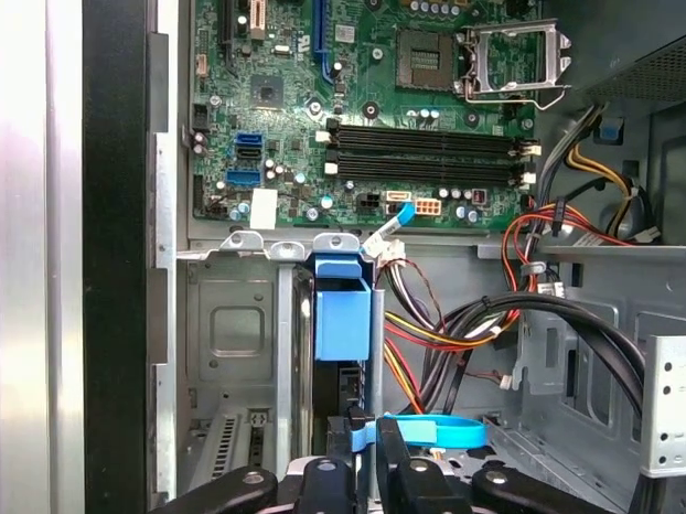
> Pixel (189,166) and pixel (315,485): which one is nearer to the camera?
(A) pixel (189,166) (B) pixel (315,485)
(B) pixel (315,485)
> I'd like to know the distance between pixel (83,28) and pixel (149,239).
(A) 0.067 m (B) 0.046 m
(A) 0.067 m
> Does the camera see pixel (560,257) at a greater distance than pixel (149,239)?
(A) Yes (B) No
(A) Yes
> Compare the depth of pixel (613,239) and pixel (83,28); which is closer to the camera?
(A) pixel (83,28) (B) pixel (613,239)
(A) pixel (83,28)
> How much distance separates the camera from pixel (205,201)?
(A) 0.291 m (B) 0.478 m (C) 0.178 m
(A) 0.291 m
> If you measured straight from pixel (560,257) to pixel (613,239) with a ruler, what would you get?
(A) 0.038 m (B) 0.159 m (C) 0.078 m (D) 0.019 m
(A) 0.038 m
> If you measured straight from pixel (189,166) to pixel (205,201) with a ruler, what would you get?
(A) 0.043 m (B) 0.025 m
(B) 0.025 m
